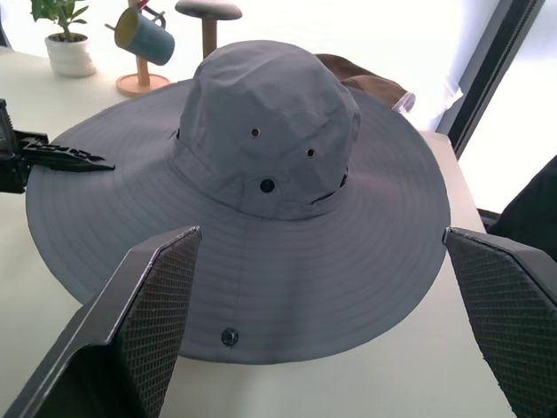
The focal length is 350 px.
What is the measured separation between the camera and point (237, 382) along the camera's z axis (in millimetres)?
251

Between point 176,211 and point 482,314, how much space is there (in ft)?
0.446

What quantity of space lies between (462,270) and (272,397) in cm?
19.6

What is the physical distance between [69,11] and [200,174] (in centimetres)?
71.5

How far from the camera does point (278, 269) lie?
0.179 meters

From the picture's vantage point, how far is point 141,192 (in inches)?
7.48

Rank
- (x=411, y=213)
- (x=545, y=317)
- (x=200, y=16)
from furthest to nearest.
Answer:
(x=200, y=16) → (x=411, y=213) → (x=545, y=317)

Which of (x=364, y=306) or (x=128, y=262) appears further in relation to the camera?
(x=364, y=306)

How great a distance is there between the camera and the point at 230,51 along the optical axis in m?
0.180

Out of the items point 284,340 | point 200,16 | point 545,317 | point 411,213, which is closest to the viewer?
point 545,317

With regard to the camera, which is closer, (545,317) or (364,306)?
(545,317)

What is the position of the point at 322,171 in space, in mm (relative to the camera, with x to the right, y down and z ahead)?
(22, -19, 175)

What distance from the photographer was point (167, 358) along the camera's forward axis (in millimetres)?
76

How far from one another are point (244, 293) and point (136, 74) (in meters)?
0.701

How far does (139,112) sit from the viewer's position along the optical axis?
0.255 meters

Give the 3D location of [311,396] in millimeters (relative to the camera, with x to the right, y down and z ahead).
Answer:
(24, 134, 248)

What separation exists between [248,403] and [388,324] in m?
0.136

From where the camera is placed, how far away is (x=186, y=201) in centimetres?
17.8

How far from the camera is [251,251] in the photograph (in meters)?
0.185

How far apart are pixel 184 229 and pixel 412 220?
15.8cm

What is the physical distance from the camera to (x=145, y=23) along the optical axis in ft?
1.751

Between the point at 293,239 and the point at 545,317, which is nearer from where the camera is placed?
the point at 545,317

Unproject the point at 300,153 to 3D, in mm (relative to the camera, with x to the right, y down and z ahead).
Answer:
(11, -27, 171)
